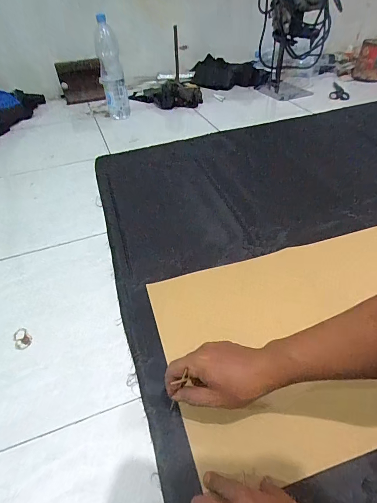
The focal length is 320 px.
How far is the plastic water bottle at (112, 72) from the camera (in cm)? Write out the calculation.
Opposite edges: (99, 13), (119, 119)
Physical size: about 39.5 cm
Apparent size = sqrt((119 - 99)^2 + (119 - 13)^2) = 108 px
Distance from the camera = focal length * physical size / apparent size = 320 * 39.5 / 108 = 117.0 cm
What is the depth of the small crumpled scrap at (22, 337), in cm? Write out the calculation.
Opposite edges: (22, 328), (22, 350)
Physical size: about 3.7 cm
Apparent size = 350 - 328 = 22 px
Distance from the camera = focal length * physical size / apparent size = 320 * 3.7 / 22 = 53.8 cm
